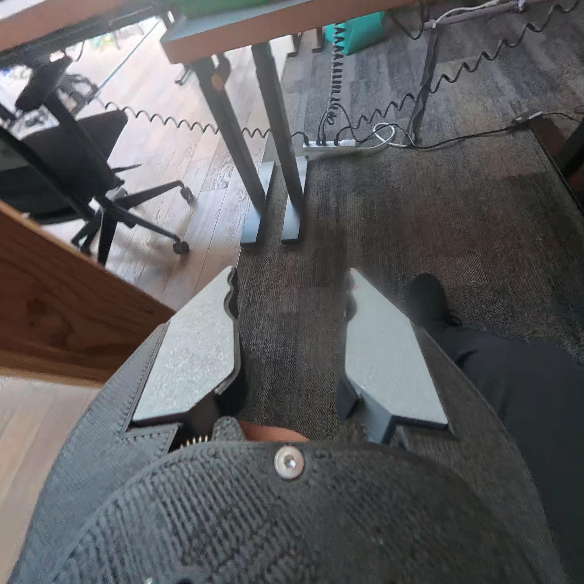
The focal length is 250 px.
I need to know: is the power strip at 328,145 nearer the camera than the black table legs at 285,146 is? no
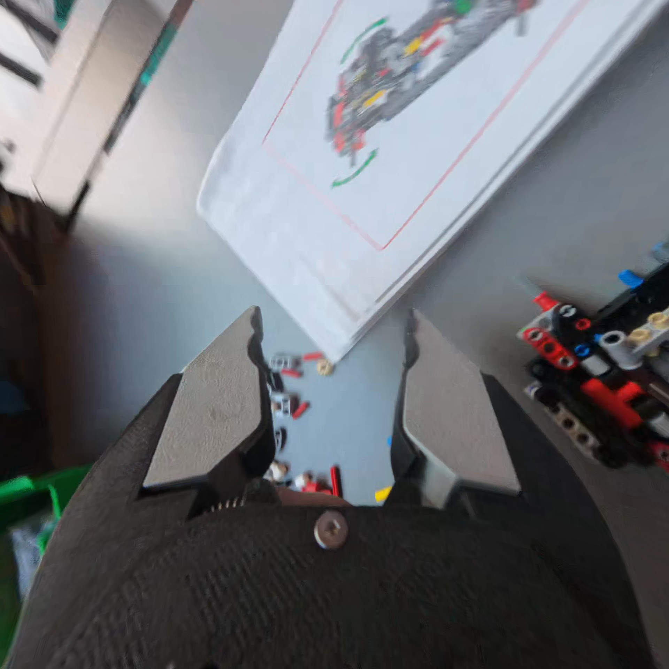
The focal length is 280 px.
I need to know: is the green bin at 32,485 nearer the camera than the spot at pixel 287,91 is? yes
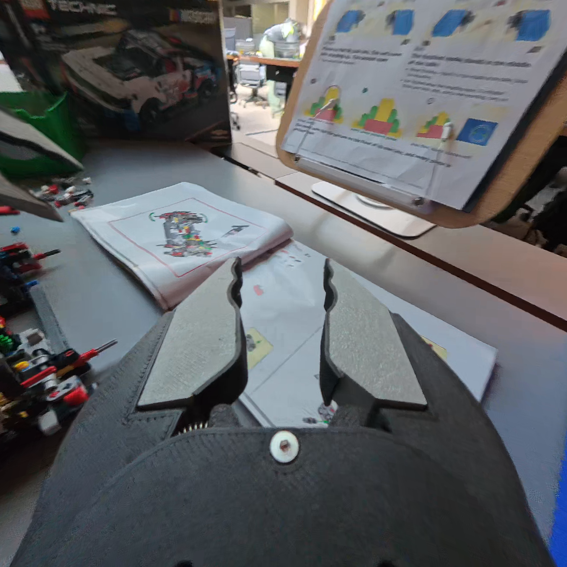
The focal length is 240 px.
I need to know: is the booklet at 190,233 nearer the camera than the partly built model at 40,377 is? no
